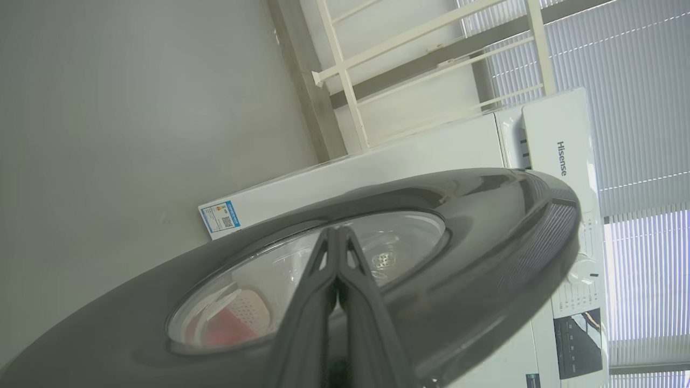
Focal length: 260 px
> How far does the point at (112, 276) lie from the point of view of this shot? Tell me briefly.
Somewhere near 19.8 in.
